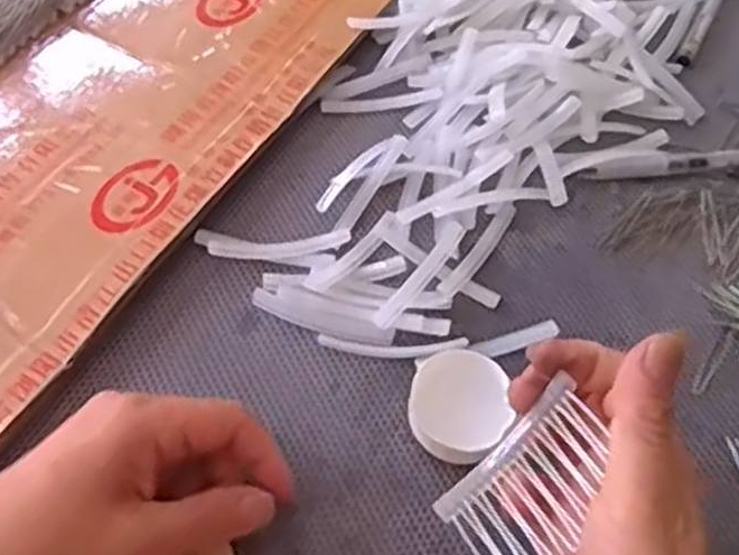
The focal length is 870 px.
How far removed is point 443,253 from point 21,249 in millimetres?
194

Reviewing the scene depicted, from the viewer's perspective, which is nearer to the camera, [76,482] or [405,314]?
[76,482]

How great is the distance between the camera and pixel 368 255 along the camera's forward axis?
41.6 cm

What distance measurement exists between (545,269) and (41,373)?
23.1 centimetres

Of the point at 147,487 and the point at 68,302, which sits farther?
the point at 68,302

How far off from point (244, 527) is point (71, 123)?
227mm

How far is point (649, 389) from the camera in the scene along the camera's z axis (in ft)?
0.86

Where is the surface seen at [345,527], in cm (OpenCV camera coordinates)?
(-0.9, 9.6, 35.5)

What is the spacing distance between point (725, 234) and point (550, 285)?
9.4cm

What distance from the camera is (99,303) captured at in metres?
0.38

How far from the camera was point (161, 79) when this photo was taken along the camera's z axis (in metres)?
0.46

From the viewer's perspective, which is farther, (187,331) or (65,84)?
(65,84)

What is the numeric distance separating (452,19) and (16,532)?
34.3 cm

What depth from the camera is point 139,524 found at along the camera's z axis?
0.999 ft

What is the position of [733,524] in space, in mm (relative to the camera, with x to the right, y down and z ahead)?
(147, 97, 358)

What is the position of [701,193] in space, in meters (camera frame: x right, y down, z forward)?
(0.172, -0.044, 0.439)

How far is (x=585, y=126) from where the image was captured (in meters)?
0.45

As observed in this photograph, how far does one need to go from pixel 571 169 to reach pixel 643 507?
0.22 metres

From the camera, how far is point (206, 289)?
1.335 ft

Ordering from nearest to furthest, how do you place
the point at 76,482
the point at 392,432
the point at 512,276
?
the point at 76,482 < the point at 392,432 < the point at 512,276

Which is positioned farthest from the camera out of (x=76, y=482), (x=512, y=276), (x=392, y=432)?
(x=512, y=276)

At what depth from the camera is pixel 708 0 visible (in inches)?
20.40

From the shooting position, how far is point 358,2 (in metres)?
0.49
